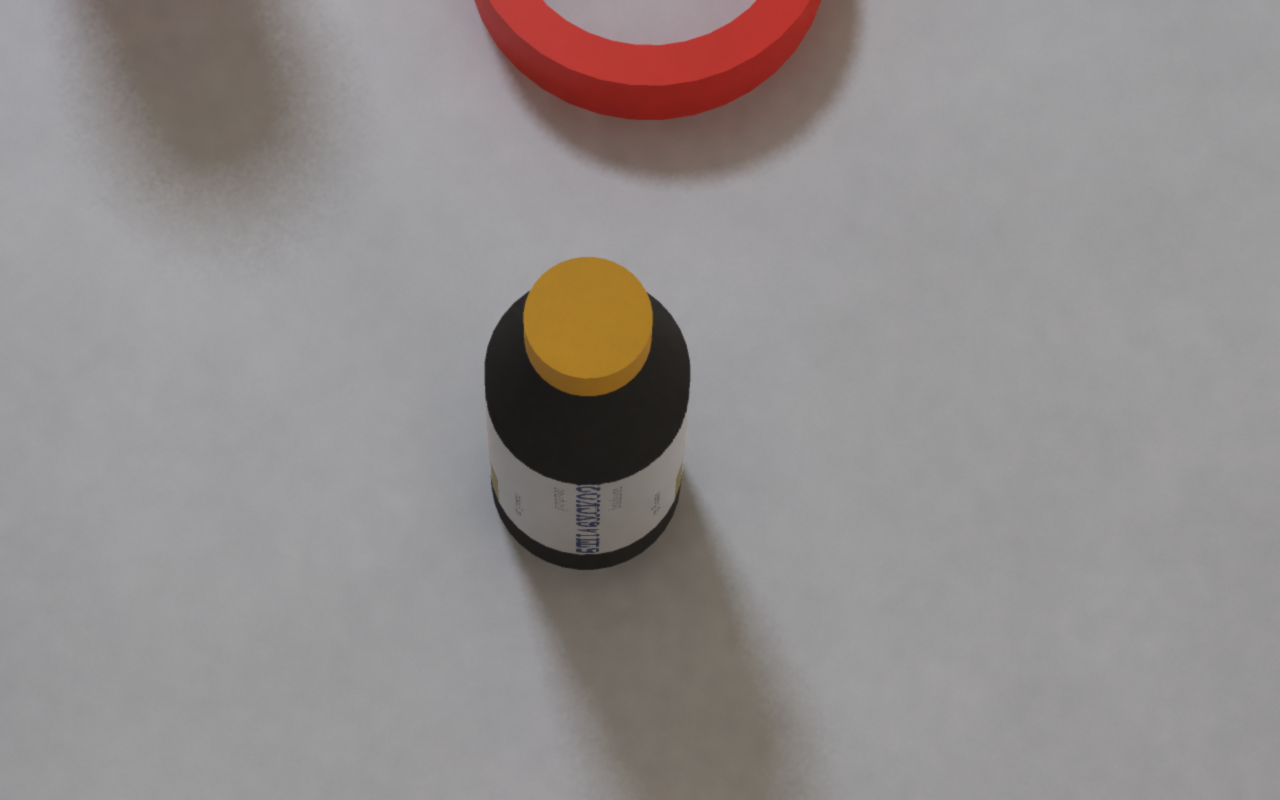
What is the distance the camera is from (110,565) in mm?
1022

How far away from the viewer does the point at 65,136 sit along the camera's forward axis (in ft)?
3.477

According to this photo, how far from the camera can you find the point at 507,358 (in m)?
0.936

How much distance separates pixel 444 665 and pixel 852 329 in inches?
5.58

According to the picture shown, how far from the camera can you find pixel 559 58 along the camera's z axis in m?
1.043

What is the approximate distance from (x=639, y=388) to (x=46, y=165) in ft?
0.703

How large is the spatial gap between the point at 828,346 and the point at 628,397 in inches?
5.11

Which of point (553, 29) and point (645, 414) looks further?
point (553, 29)

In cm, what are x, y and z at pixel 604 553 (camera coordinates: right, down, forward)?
(-0.9, 4.0, 101.1)

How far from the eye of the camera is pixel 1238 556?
1028 millimetres

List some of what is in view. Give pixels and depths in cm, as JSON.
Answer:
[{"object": "bottle", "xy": [586, 415], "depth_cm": 92.7}]

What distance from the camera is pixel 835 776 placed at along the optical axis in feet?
3.306

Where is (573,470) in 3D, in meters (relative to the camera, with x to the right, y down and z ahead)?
(-0.016, 0.017, 0.942)

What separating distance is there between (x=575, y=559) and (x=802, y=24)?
161mm

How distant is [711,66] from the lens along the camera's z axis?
1.043 meters

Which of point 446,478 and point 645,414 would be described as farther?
point 446,478

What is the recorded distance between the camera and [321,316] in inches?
41.13
